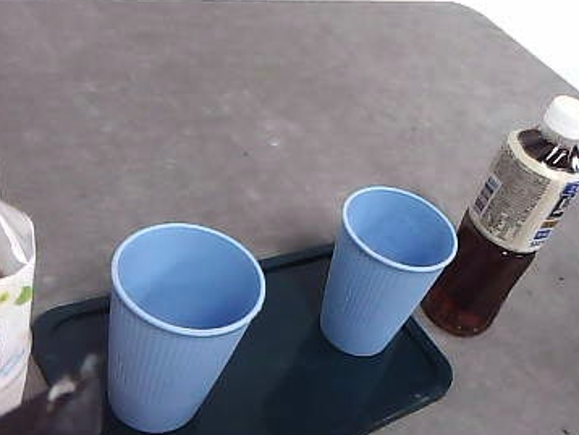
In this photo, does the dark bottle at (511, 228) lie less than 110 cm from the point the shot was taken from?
yep
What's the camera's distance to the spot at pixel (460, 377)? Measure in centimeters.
56.3
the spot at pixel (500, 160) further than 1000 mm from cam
nope
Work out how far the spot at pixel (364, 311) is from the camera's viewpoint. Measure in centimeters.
50.9
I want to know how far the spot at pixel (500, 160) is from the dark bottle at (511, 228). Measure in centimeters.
5.2
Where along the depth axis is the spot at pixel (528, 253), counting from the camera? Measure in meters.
0.552
